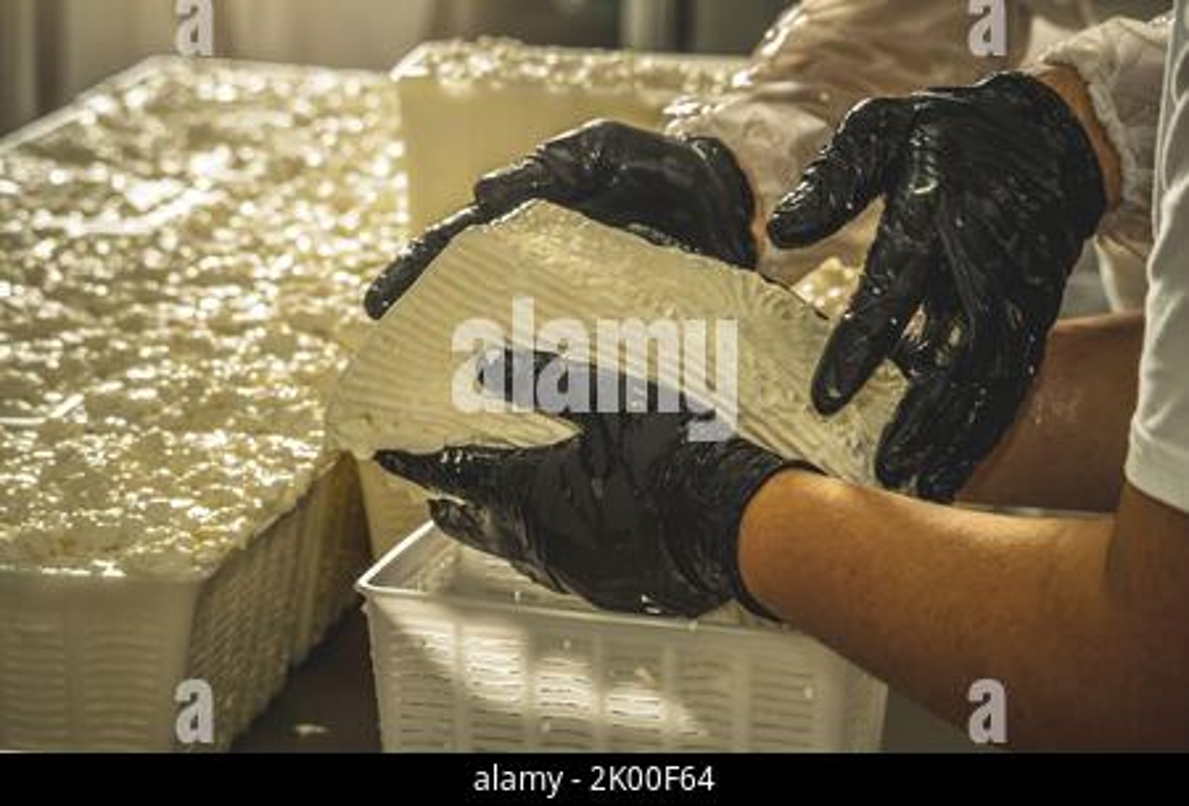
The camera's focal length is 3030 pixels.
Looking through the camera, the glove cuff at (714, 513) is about 1.3m away.
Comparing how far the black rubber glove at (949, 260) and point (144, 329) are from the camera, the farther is point (144, 329).
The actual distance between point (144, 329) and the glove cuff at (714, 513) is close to 0.6m.
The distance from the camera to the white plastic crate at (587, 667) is 1.4m.
